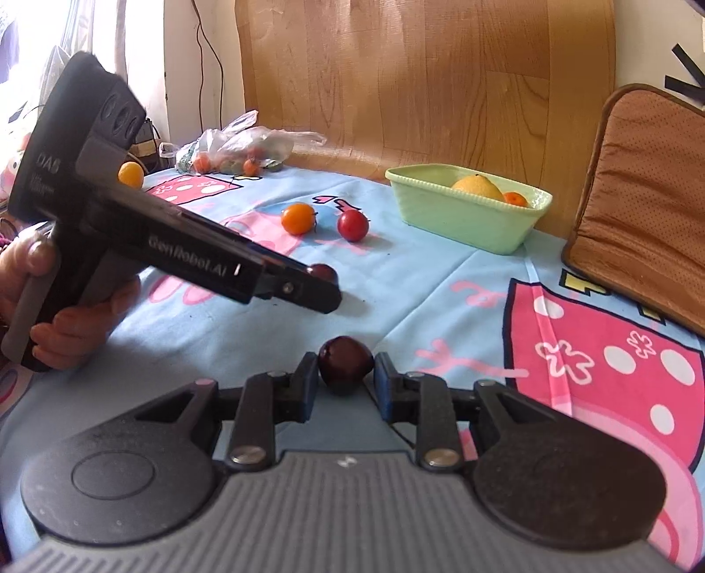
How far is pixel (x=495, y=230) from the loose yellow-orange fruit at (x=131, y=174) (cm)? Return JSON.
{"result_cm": 57.9}

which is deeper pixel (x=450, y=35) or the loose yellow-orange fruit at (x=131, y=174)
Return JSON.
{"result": "loose yellow-orange fruit at (x=131, y=174)"}

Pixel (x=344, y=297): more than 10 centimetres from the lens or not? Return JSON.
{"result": true}

